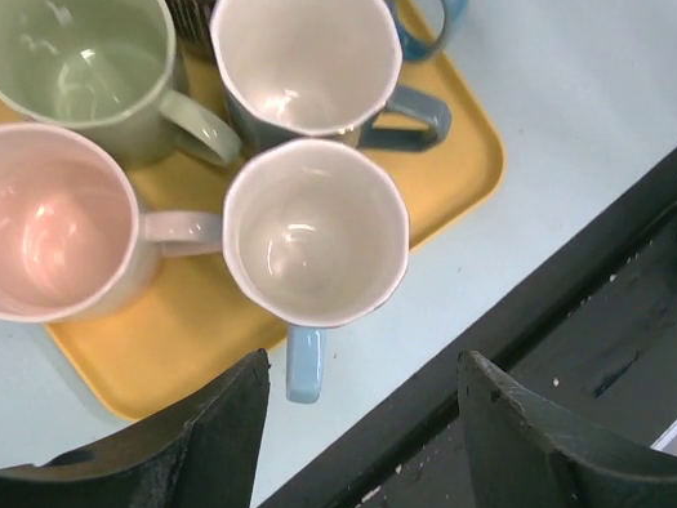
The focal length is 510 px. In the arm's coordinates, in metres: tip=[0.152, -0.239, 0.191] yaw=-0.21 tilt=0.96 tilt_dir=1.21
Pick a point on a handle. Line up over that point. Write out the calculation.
Handle: pixel (304, 342)
Going straight down, the gripper lands at: (326, 350)
Offset right in the image: about -0.010 m
Offset up in the image: about 0.004 m
Image right, in the arm's axes = (cos(yaw), sin(yaw)) = (cos(-0.21), sin(-0.21)) = (0.978, -0.208)
Image up, in the arm's axes = (-sin(yaw), cos(yaw)) = (0.208, 0.978)
Move = offset right * image right + offset up * image up = -0.010 * (0.978, -0.208) + 0.004 * (0.208, 0.978) = (-0.009, 0.006) m
New position = tip + move = (0.152, -0.239) + (-0.009, 0.006) = (0.143, -0.233) m
Length of the move = sqrt((-0.009)^2 + 0.006^2) = 0.011 m
Lined up before moving (within 0.02 m)? 0.011 < 0.02, so yes
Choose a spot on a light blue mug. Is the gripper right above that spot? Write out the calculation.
Light blue mug: pixel (316, 219)
Going straight down, the gripper lands at: (326, 350)
Offset right in the image: about 0.000 m
Offset up in the image: about 0.071 m
Image right, in the arm's axes = (cos(yaw), sin(yaw)) = (cos(-0.21), sin(-0.21)) = (0.978, -0.208)
Image up, in the arm's axes = (-sin(yaw), cos(yaw)) = (0.208, 0.978)
Move = offset right * image right + offset up * image up = 0.000 * (0.978, -0.208) + 0.071 * (0.208, 0.978) = (0.015, 0.069) m
New position = tip + move = (0.152, -0.239) + (0.015, 0.069) = (0.167, -0.170) m
Length of the move = sqrt(0.015^2 + 0.069^2) = 0.071 m
Lined up (within 0.02 m)? 0.071 >= 0.02, so no
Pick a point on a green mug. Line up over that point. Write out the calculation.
Green mug: pixel (81, 58)
Going straight down, the gripper lands at: (326, 350)
Offset right in the image: about -0.136 m
Offset up in the image: about 0.170 m
Image right, in the arm's axes = (cos(yaw), sin(yaw)) = (cos(-0.21), sin(-0.21)) = (0.978, -0.208)
Image up, in the arm's axes = (-sin(yaw), cos(yaw)) = (0.208, 0.978)
Move = offset right * image right + offset up * image up = -0.136 * (0.978, -0.208) + 0.170 * (0.208, 0.978) = (-0.098, 0.195) m
New position = tip + move = (0.152, -0.239) + (-0.098, 0.195) = (0.054, -0.044) m
Length of the move = sqrt((-0.098)^2 + 0.195^2) = 0.218 m
Lined up before moving (within 0.02 m)? 0.218 >= 0.02, so no
